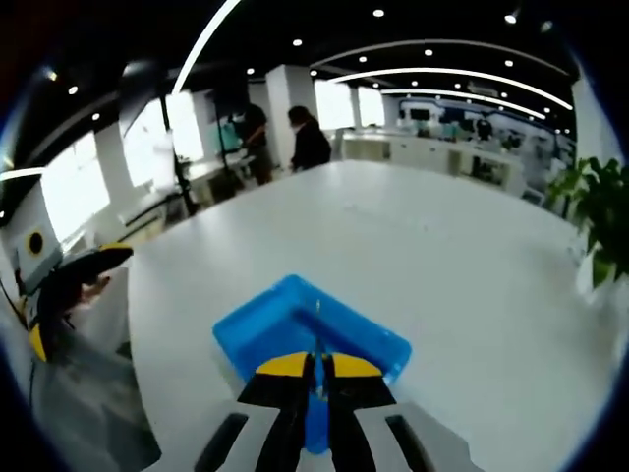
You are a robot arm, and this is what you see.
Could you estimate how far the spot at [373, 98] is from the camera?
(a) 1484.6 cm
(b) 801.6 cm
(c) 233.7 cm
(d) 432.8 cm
d

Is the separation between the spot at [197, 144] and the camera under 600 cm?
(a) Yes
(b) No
a

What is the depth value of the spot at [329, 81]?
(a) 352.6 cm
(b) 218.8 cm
a

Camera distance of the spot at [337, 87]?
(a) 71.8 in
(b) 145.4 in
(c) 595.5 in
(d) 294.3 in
b

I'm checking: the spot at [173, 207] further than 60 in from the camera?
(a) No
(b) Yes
b

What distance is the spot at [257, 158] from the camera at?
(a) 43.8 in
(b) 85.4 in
b

